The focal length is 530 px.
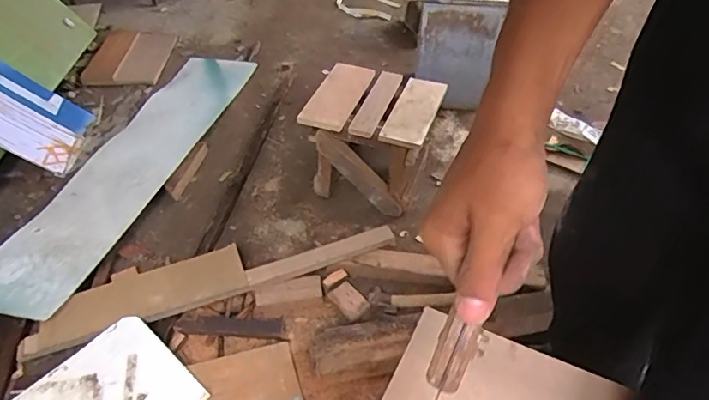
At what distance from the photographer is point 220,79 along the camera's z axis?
1909mm

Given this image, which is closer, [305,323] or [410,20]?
[305,323]

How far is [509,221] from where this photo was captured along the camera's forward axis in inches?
11.31

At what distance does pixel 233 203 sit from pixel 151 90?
2.377ft

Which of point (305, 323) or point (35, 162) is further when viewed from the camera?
point (35, 162)

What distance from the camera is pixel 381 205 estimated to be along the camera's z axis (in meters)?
1.386

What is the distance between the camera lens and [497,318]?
45.80 inches

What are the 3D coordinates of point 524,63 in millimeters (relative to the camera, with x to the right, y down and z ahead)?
(103, -83, 328)

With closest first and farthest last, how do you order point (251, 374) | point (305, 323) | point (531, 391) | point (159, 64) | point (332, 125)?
1. point (531, 391)
2. point (251, 374)
3. point (305, 323)
4. point (332, 125)
5. point (159, 64)

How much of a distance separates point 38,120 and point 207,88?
0.557 m

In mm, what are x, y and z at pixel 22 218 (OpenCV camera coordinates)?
(-872, 49, 1331)

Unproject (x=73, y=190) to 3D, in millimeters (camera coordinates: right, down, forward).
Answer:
(-760, -26, 1377)

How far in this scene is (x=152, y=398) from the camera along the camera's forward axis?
963 mm

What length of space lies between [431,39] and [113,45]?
128.9cm

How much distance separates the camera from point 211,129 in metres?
1.641

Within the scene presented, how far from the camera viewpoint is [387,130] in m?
1.246

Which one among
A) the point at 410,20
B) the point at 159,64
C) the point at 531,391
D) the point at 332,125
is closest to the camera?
the point at 531,391

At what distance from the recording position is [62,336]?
1027 millimetres

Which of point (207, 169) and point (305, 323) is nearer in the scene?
point (305, 323)

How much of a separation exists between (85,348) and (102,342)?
0.107ft

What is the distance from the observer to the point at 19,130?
1413 mm

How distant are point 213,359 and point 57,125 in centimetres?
98.2

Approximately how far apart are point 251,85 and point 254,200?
2.060ft
